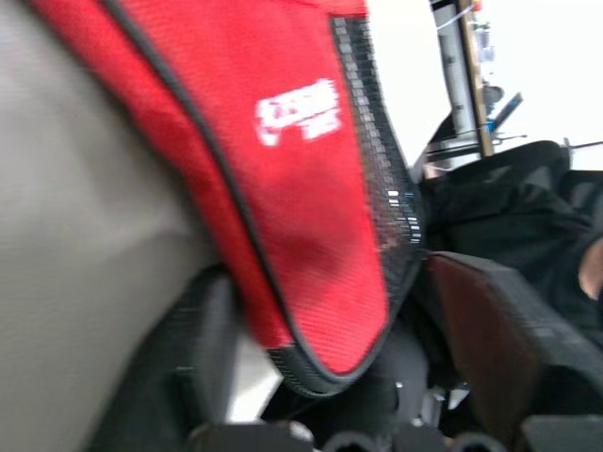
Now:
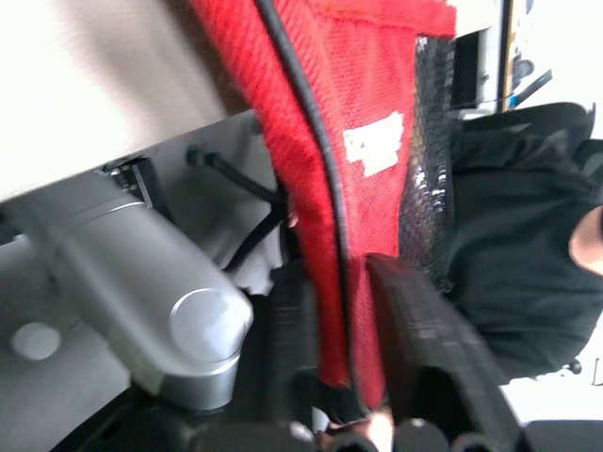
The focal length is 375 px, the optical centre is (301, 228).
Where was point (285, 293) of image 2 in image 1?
on the gripper
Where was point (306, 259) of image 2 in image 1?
on the gripper
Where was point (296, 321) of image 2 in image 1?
on the gripper
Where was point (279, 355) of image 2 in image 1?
on the gripper
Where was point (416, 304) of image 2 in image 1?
on the gripper
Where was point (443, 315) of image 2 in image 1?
on the gripper
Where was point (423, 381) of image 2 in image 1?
on the gripper
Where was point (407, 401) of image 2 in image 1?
on the gripper
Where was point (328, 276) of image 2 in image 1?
on the gripper
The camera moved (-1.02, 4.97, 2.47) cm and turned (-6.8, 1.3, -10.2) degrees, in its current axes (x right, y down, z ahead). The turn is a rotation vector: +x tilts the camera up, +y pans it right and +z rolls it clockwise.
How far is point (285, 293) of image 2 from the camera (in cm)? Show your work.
In image 1: it moves with the camera, so can't triangulate
Depth ≈ 7.8 cm
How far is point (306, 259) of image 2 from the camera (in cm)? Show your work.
In image 1: it moves with the camera, so can't triangulate
Depth ≈ 9.3 cm
